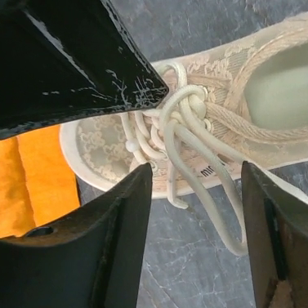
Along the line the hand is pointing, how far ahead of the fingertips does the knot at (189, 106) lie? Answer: 1.0 in.
